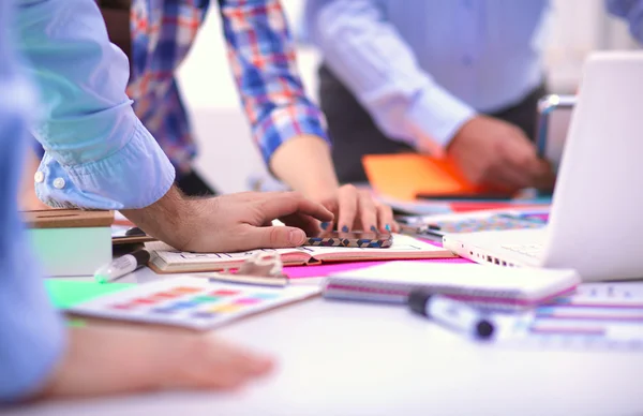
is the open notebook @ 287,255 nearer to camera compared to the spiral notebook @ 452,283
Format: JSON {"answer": false}
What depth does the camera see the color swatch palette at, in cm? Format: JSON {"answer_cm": 85}
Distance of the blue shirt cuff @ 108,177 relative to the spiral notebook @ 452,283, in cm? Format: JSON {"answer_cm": 33}
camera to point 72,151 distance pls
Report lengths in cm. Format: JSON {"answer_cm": 100}
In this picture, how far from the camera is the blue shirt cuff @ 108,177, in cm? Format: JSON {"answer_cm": 101}
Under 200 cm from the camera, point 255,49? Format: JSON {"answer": true}
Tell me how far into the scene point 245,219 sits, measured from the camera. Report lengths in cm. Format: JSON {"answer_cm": 107}
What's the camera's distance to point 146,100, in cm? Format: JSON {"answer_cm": 149}
